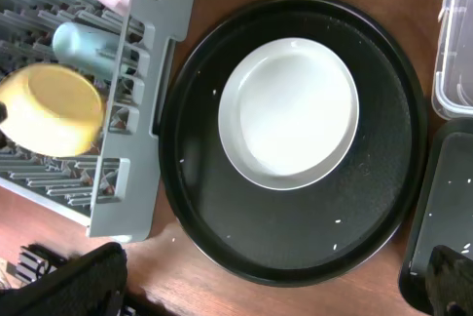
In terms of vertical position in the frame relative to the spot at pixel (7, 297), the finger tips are further up.
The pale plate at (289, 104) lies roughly 12.8 inches from the fingertips.
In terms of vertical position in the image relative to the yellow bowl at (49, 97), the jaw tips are further down.
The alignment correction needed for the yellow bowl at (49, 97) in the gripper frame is 11.0 inches to the left and 1.4 inches down.
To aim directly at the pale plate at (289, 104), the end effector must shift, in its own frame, down.
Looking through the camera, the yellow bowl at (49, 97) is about 15.2 inches away.
